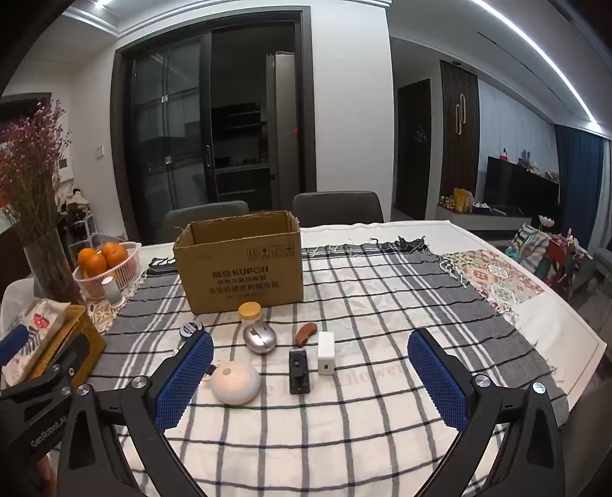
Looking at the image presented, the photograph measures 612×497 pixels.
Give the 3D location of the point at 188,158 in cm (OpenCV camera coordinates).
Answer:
(-89.2, -77.5, 145.2)

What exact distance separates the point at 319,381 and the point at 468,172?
10.696 feet

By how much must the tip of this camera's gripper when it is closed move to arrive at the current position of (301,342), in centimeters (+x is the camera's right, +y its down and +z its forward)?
(-1.4, 9.0, 23.3)

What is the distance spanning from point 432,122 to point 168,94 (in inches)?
116.30

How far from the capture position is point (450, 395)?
6.3cm

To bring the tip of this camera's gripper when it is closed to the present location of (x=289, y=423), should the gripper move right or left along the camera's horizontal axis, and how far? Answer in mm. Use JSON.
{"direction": "left", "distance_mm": 26}

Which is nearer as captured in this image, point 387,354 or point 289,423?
point 289,423

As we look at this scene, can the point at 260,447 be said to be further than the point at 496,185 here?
No

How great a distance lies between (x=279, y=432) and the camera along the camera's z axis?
0.23 metres

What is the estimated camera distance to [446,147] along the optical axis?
7.393ft

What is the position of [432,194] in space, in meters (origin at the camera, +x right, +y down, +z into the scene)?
(1.612, -0.916, 2.719)

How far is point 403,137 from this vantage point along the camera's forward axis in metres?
3.21

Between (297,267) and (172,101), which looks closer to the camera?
(297,267)

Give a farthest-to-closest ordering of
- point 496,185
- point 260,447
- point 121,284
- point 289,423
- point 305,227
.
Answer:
1. point 496,185
2. point 305,227
3. point 121,284
4. point 289,423
5. point 260,447

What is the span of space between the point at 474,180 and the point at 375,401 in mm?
3349

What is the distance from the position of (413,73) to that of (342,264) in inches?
139.46

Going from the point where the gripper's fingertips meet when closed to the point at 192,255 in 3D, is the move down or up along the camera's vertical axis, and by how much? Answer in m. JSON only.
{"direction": "up", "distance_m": 0.051}

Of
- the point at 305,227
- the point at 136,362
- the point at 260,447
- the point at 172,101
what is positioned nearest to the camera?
the point at 260,447

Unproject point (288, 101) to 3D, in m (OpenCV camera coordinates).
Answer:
(-0.160, -1.226, 1.476)

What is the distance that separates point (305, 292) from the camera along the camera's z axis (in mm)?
505

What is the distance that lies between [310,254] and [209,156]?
131.2cm

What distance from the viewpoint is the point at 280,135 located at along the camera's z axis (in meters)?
1.60

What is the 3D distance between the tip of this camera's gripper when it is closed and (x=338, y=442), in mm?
202

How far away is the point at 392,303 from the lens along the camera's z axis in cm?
45.4

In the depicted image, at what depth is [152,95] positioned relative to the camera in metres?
1.14

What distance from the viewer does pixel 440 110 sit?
209.0 centimetres

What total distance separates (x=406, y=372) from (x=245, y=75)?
2.21 meters
